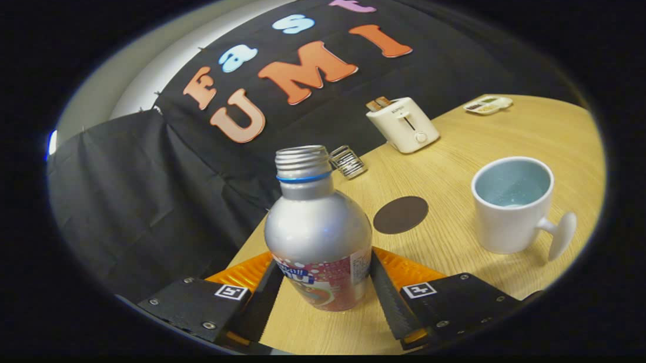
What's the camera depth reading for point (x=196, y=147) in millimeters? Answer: 1025
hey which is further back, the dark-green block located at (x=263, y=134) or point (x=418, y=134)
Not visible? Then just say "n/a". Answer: n/a
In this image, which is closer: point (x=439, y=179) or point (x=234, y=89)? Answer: point (x=439, y=179)
